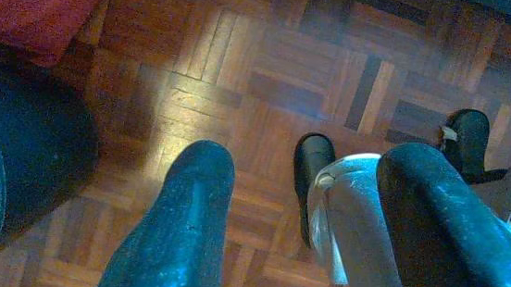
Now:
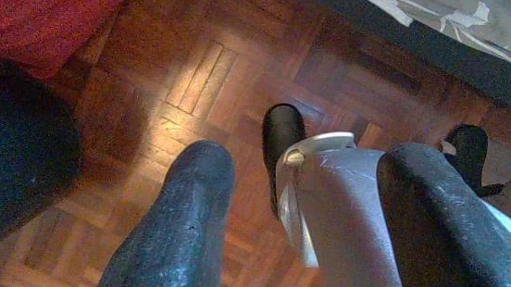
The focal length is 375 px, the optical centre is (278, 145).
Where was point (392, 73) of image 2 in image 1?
[396, 7]
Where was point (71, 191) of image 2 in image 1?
[91, 176]
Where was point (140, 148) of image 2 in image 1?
[155, 123]
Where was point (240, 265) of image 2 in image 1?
[272, 227]
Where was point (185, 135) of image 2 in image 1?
[198, 102]
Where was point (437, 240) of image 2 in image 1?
on the gripper
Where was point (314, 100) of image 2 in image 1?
[322, 47]
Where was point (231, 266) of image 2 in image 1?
[263, 229]
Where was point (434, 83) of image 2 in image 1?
[441, 10]
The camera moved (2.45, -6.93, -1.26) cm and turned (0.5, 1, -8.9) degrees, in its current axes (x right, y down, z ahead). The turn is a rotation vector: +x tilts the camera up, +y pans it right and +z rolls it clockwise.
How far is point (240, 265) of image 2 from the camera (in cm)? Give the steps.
In image 1: (272, 227)
Lens distortion: small
With the camera's turn undone = (272, 227) rotated by (-0.5, -1, 8.9) degrees = (253, 228)
Shift in y = 228 - 265 = -37 px
Pixels from centre = 228 - 145 = 83 px
Depth = (focal length · move down - pixels from centre · move ahead) / shift = (375 · (-6.93) - 83 · (-1.26)) / (-37) = (-2598.75 - (-104.58)) / (-37) = -2494.17 / (-37) = 67.4 cm
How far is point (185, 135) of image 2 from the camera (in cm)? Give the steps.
In image 1: (198, 102)
Lens distortion: small
With the camera's turn undone = (198, 102) rotated by (-0.5, -1, 8.9) degrees = (199, 93)
Shift in y = 93 - 135 = -42 px
Pixels from centre = 93 - 145 = -52 px
Depth = (focal length · move down - pixels from centre · move ahead) / shift = (375 · (-6.93) - (-52) · (-1.26)) / (-42) = (-2598.75 - 65.52) / (-42) = -2664.27 / (-42) = 63.4 cm
